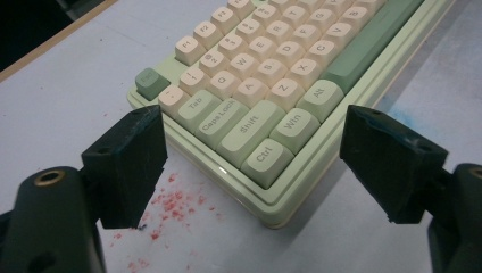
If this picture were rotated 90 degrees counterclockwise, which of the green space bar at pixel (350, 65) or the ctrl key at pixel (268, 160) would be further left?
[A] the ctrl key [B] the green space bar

[B]

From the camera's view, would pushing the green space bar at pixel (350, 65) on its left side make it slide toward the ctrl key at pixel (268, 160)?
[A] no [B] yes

[A]

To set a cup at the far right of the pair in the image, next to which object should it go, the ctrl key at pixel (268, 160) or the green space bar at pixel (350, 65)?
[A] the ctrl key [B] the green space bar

[B]

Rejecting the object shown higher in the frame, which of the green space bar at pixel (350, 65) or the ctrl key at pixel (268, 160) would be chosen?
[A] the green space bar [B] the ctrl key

[B]

